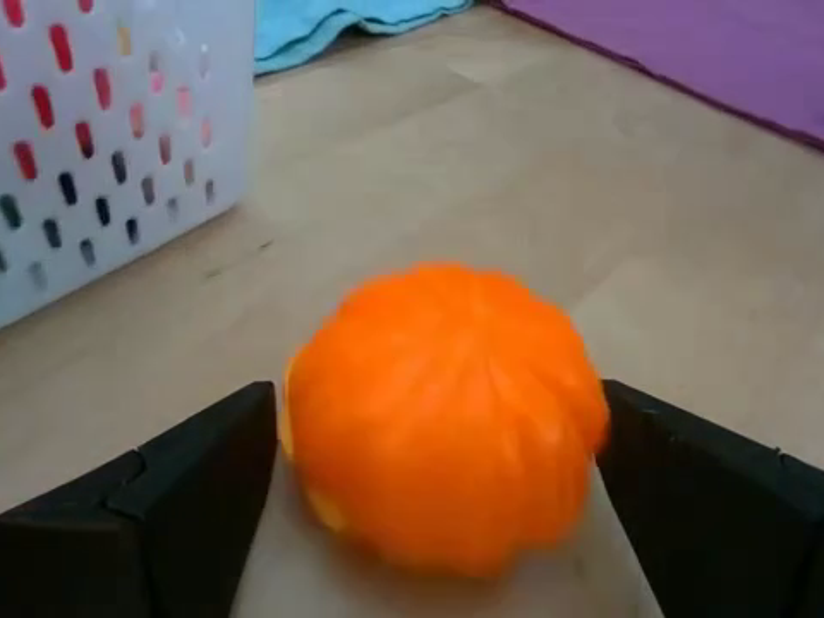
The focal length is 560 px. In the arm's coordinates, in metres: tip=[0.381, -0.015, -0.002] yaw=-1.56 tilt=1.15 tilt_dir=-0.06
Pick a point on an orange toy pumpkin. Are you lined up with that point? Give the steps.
Orange toy pumpkin: at (445, 418)
Where the gripper would land if lowered straight down: (420, 411)
Gap right in the image ≈ -0.004 m
Gap up in the image ≈ -0.022 m
Image right, in the arm's axes = (cos(yaw), sin(yaw)) = (cos(-1.56), sin(-1.56)) = (0.011, -1.000)
Image up, in the arm's axes = (-sin(yaw), cos(yaw)) = (1.000, 0.011)
Move = gap right × image right + gap up × image up = -0.004 × (0.011, -1.000) + (-0.022) × (1.000, 0.011) = (-0.022, 0.004) m
Goal = tip + move = (0.381, -0.015) + (-0.022, 0.004) = (0.359, -0.011) m
Distance to move = √((-0.022)² + 0.004²) = 0.022 m
Lined up (within 0.02 m)? 0.022 ≥ 0.02, so no
